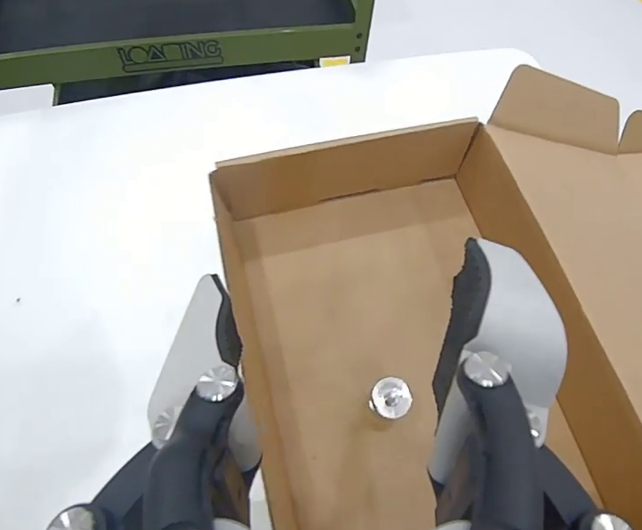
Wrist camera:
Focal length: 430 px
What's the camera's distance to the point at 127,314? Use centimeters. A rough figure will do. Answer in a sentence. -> From the viewpoint of this photo, the point at 127,314 is 34 cm away.
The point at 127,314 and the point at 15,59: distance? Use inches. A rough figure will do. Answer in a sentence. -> The straight-line distance between the point at 127,314 and the point at 15,59 is 22 in.
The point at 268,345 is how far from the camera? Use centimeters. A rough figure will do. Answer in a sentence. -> Relative to the camera, the point at 268,345 sits at a depth of 32 cm.
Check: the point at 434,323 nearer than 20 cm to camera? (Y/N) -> N
